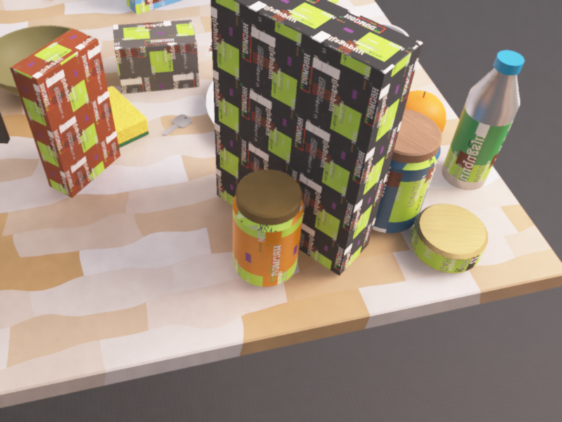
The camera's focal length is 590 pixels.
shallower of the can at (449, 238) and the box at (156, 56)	The can.
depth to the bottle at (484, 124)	70 centimeters.
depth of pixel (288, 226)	59 centimeters.
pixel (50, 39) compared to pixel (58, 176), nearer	Pixel (58, 176).
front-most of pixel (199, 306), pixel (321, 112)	Pixel (321, 112).
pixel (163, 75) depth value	87 centimeters.
